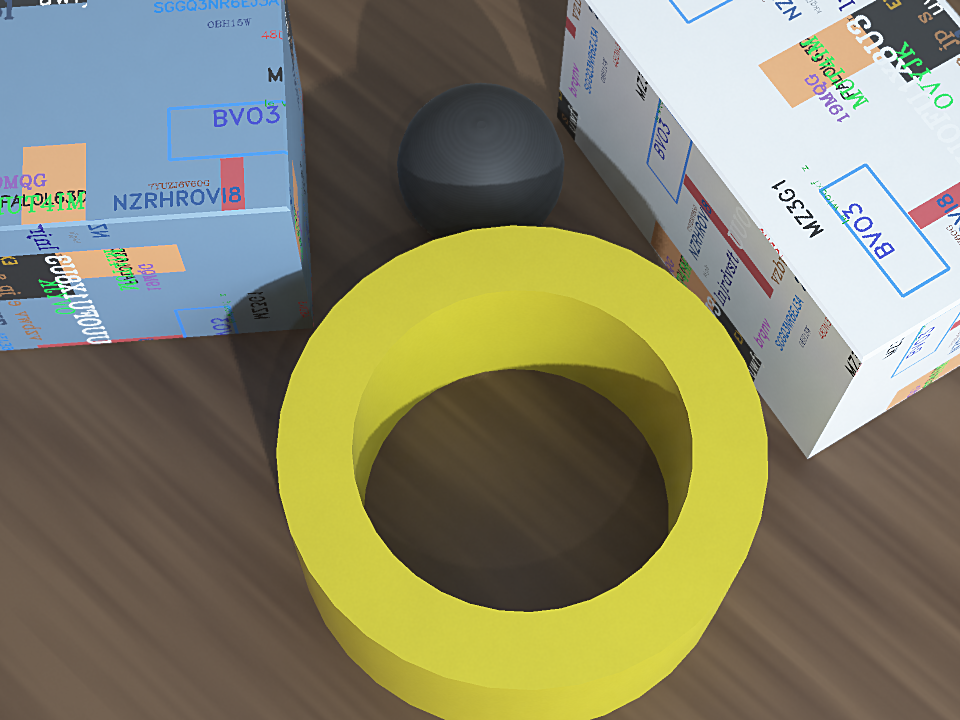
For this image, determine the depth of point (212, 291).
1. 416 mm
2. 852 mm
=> 1. 416 mm
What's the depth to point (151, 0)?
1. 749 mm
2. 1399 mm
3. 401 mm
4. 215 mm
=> 3. 401 mm
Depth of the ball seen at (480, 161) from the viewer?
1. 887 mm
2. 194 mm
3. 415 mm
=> 3. 415 mm
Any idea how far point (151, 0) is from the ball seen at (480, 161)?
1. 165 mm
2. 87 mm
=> 2. 87 mm
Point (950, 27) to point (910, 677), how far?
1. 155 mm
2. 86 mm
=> 1. 155 mm
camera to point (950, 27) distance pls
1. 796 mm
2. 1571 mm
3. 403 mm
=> 3. 403 mm
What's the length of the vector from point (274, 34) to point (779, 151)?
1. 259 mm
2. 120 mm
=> 2. 120 mm
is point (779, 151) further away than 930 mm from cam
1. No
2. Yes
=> 1. No
